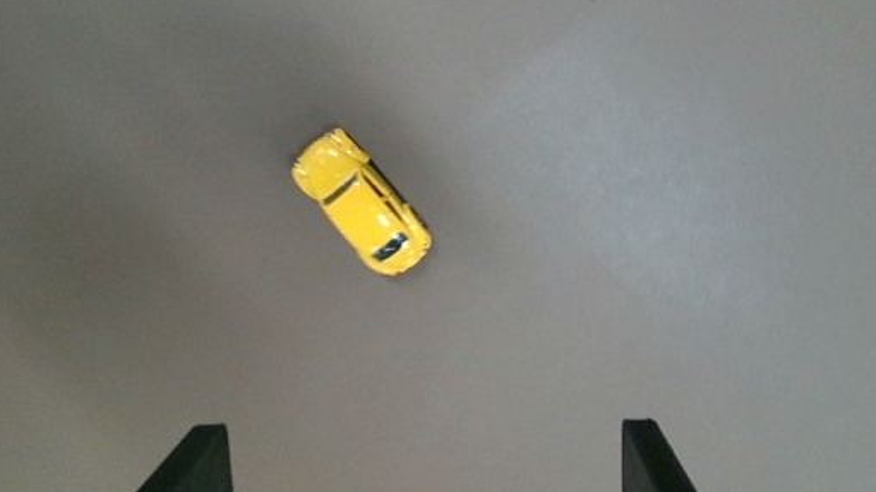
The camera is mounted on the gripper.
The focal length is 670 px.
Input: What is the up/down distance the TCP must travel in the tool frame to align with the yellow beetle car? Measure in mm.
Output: 40 mm up.
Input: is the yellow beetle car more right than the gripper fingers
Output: No.
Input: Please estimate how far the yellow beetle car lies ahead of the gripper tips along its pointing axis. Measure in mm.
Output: 262 mm.
